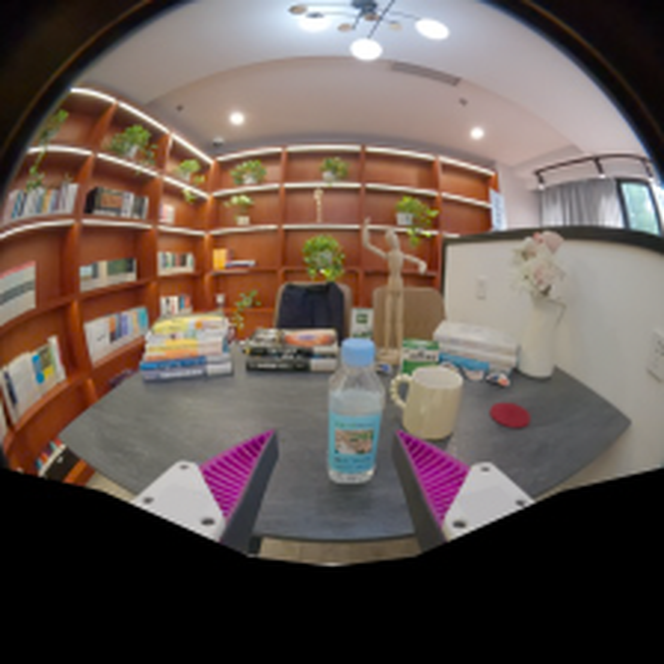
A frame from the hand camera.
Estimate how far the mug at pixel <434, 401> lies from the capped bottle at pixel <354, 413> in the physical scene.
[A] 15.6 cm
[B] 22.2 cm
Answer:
A
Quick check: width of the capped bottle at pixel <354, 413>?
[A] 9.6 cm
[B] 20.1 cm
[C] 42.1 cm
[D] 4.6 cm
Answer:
D
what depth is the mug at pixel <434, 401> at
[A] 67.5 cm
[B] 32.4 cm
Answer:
B
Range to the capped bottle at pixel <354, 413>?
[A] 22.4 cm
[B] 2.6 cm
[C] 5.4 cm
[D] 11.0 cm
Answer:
A
